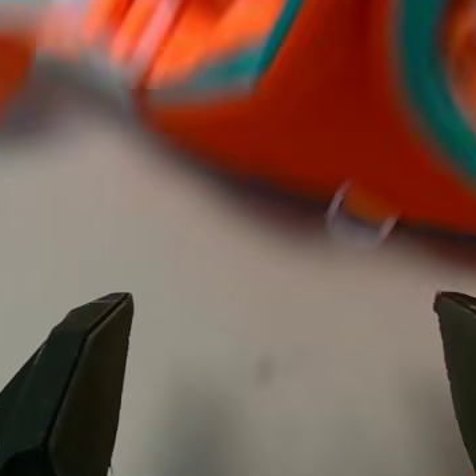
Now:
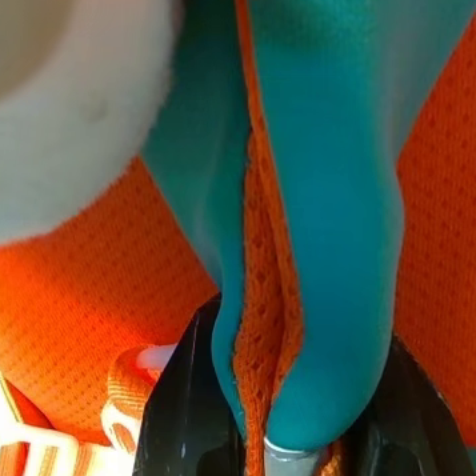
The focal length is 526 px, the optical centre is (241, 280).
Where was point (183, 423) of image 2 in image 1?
moved
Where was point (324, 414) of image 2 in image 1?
moved
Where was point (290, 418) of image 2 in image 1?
moved
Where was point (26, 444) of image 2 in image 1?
out of view
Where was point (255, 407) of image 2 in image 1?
moved
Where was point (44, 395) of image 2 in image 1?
out of view
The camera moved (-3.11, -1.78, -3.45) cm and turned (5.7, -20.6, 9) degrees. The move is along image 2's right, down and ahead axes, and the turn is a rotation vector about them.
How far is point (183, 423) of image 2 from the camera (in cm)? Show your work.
Match in image 1: it moved, so can't triangulate
Estimated depth ≈ 8.1 cm
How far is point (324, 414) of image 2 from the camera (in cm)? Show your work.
Match in image 1: it moved, so can't triangulate
Estimated depth ≈ 7.9 cm
